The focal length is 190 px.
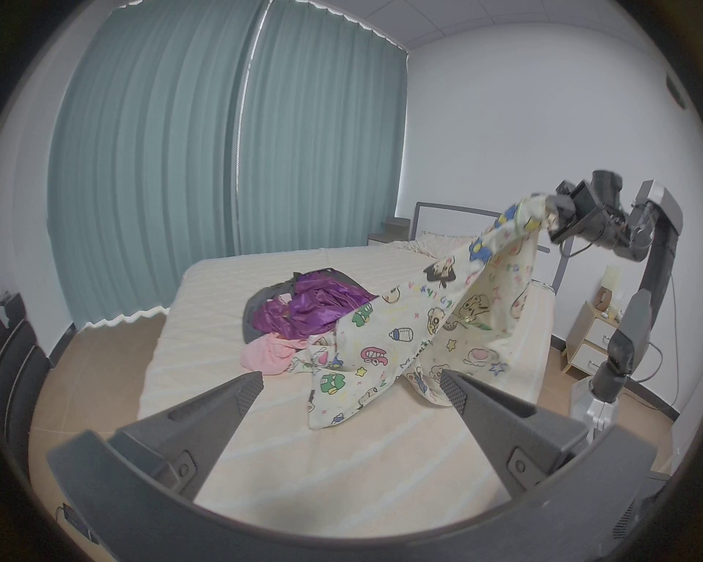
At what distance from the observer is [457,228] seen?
1.555 meters

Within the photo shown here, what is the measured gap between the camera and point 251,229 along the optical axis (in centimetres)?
132.5

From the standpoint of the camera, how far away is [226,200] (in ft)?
3.740

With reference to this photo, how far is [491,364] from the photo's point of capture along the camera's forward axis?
23.6cm

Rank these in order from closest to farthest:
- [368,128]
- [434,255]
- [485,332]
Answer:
[485,332] < [434,255] < [368,128]

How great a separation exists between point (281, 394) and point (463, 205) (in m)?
1.864

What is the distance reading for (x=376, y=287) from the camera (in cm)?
81.3

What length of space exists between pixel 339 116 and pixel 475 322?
190.3 cm

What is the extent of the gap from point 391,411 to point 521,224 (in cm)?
35.5

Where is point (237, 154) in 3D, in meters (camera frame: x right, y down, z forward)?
(-0.783, -0.888, 1.056)

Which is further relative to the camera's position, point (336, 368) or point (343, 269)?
point (343, 269)

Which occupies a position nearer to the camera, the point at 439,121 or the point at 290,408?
the point at 290,408

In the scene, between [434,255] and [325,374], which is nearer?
[325,374]

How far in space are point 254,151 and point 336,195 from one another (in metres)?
0.791

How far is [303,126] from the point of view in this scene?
1.242m

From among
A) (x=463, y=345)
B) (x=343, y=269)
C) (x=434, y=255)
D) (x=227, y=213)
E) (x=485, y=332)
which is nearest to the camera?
(x=485, y=332)

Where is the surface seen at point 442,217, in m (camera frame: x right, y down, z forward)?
(0.886, -0.606, 1.663)

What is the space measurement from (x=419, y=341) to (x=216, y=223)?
147.0 cm

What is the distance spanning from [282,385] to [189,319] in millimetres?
411

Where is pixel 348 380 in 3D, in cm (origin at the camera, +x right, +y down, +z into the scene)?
(-0.3, 18.0, 32.0)

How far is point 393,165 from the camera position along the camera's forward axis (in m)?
1.912

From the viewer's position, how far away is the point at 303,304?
1.526ft

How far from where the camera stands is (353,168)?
1647 mm
